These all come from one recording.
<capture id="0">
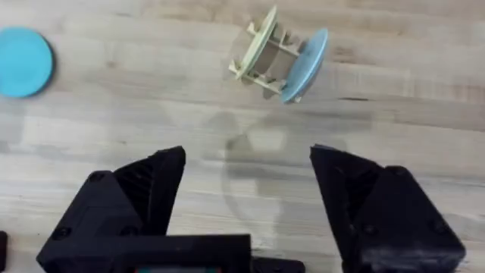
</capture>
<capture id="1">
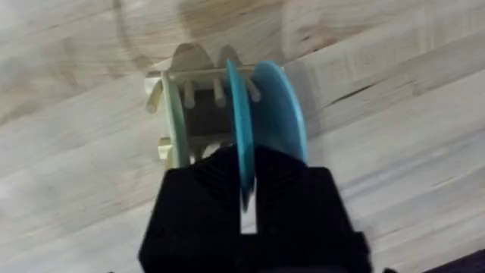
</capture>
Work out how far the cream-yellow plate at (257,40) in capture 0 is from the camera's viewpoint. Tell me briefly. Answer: Looks like 14.6in.
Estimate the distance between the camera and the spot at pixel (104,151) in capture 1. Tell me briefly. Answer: Approximately 11.0in.
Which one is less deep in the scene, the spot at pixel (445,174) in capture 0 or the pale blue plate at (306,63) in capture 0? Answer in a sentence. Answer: It looks like the pale blue plate at (306,63) in capture 0 is nearer.
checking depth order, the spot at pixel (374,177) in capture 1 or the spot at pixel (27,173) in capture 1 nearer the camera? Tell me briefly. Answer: The spot at pixel (27,173) in capture 1 is in front.
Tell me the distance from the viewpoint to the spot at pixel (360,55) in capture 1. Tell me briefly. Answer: About 10.9in from the camera.
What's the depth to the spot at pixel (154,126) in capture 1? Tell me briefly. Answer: 10.9in.
